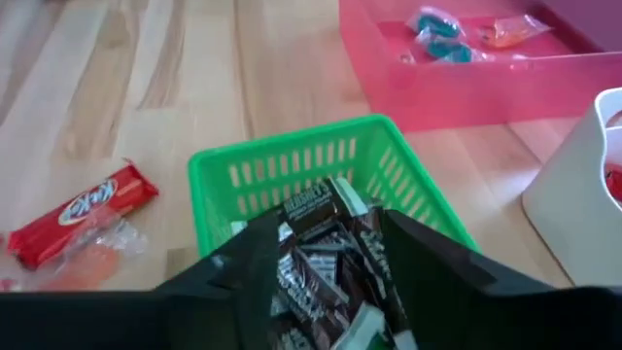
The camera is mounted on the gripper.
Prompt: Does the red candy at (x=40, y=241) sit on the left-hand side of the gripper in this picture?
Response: yes

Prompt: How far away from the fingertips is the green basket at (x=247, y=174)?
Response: 8.0 cm

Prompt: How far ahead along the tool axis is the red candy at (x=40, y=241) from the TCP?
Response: 5.2 cm

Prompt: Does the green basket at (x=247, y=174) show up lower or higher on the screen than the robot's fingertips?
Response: higher

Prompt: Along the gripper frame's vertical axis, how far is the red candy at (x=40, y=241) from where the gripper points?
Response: down by 4.0 cm

